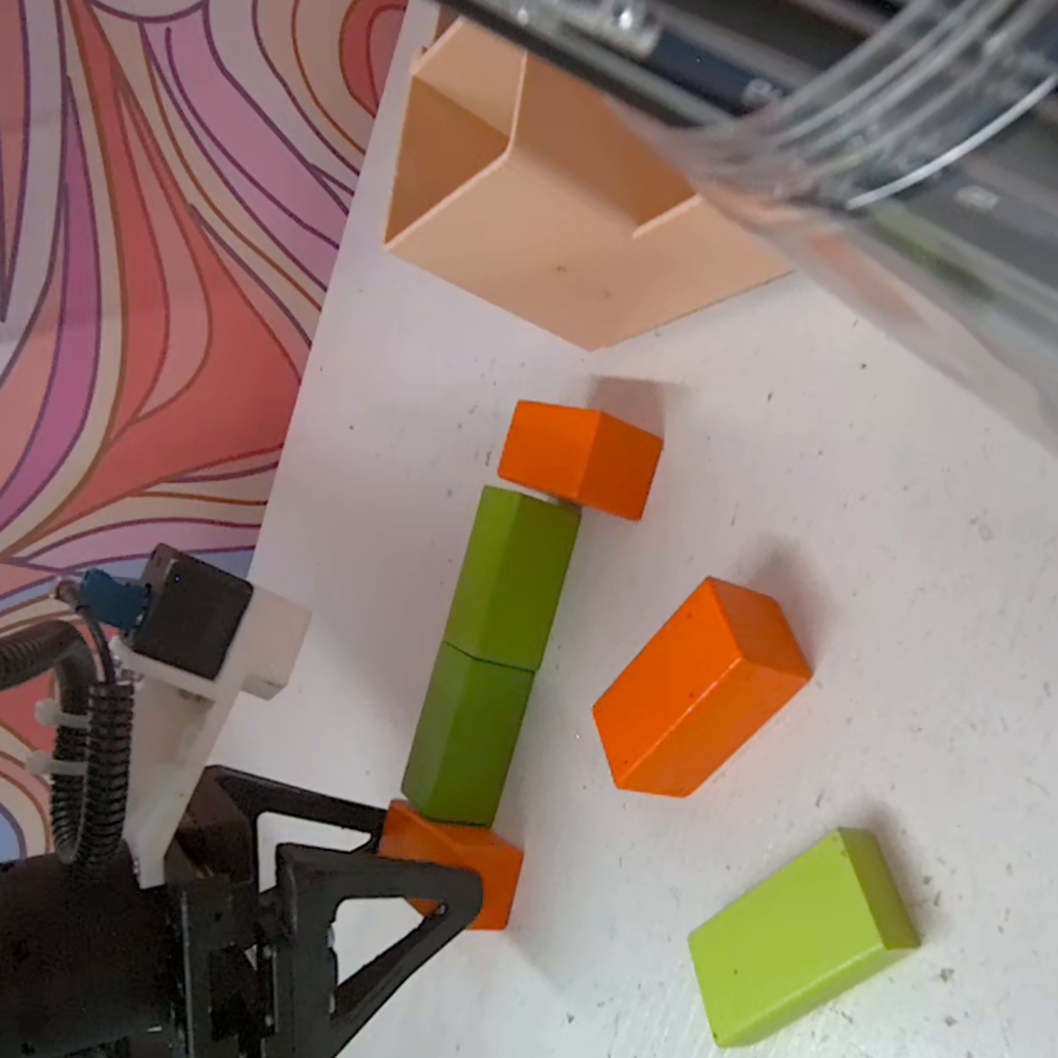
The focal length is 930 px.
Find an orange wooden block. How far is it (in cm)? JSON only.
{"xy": [480, 840], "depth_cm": 35.2}
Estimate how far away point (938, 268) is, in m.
0.108
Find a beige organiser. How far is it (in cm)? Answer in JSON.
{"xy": [535, 205], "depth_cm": 27.9}
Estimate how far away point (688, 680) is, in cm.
26.0
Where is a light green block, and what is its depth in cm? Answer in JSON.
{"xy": [813, 933], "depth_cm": 23.2}
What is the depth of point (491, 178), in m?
0.268
